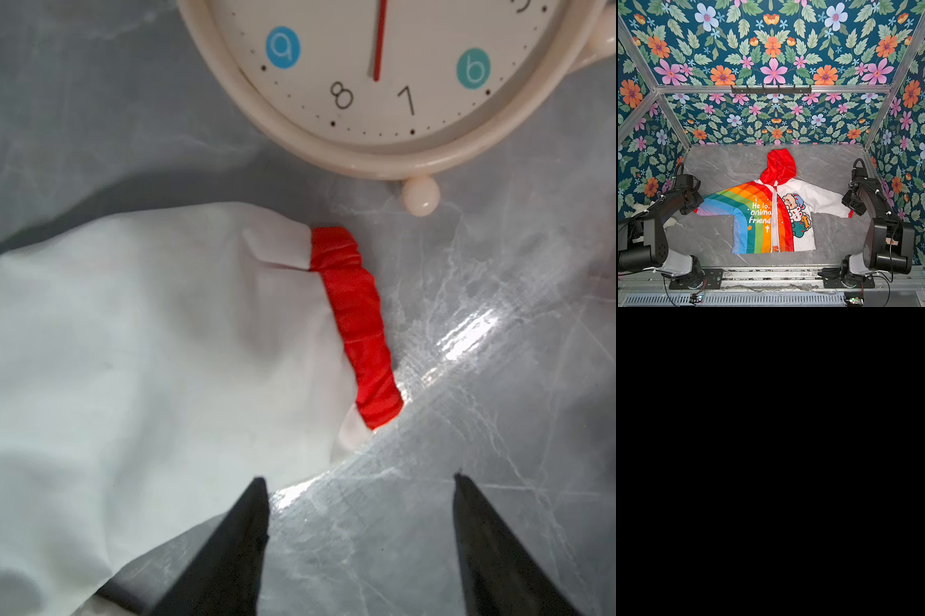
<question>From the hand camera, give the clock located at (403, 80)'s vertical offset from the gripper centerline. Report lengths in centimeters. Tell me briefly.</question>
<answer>Nudge it 9.7 cm up.</answer>
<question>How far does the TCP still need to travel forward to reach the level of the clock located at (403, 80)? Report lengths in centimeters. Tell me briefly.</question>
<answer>Roughly 6.0 cm.</answer>
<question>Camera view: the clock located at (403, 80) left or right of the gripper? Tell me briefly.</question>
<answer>The clock located at (403, 80)? right.</answer>
